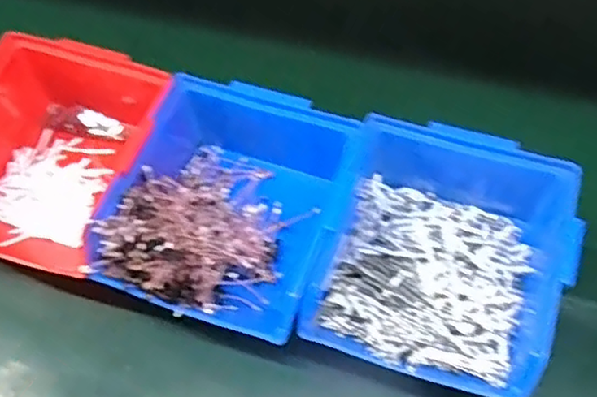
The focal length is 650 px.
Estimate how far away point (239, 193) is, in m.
0.362
